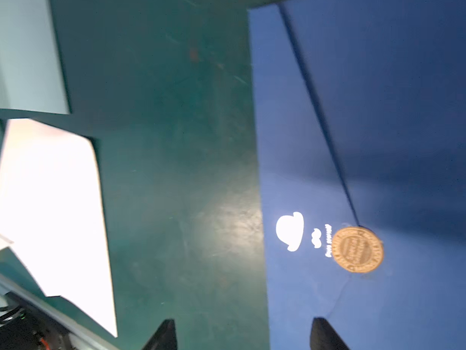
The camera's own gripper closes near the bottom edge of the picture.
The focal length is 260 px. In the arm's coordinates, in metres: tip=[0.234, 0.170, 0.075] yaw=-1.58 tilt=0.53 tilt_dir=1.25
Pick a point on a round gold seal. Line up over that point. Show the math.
Round gold seal: at (356, 243)
Spot straight below the gripper: (297, 251)
Error right in the picture: about 0.030 m
Error up in the picture: about 0.013 m
Picture right, in the arm's axes = (cos(yaw), sin(yaw)) = (cos(-1.58), sin(-1.58)) = (-0.009, -1.000)
Picture up, in the arm's axes = (-sin(yaw), cos(yaw)) = (1.000, -0.009)
Move = error right * picture right + error up * picture up = 0.030 * (-0.009, -1.000) + 0.013 * (1.000, -0.009) = (0.013, -0.030) m
Target = tip + move = (0.234, 0.170) + (0.013, -0.030) = (0.247, 0.140) m
Distance to move = sqrt(0.013^2 + (-0.030)^2) = 0.033 m
Already lined up (within 0.02 m)? 0.033 >= 0.02, so no
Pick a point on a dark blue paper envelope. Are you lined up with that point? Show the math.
Dark blue paper envelope: at (401, 70)
Spot straight below the gripper: (297, 251)
Error right in the picture: about 0.037 m
Error up in the picture: about 0.090 m
Picture right, in the arm's axes = (cos(yaw), sin(yaw)) = (cos(-1.58), sin(-1.58)) = (-0.009, -1.000)
Picture up, in the arm's axes = (-sin(yaw), cos(yaw)) = (1.000, -0.009)
Move = error right * picture right + error up * picture up = 0.037 * (-0.009, -1.000) + 0.090 * (1.000, -0.009) = (0.090, -0.038) m
Target = tip + move = (0.234, 0.170) + (0.090, -0.038) = (0.324, 0.132) m
Distance to move = sqrt(0.090^2 + (-0.038)^2) = 0.098 m
Lined up (within 0.02 m)? 0.098 >= 0.02, so no
